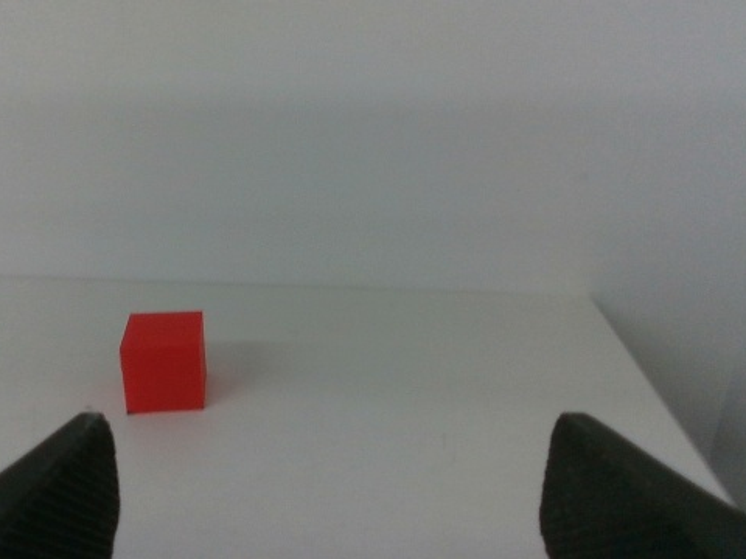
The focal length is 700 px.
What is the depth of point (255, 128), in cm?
58.7
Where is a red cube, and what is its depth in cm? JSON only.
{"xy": [163, 370], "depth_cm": 45.4}
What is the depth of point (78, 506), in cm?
10.0
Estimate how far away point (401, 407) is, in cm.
47.6
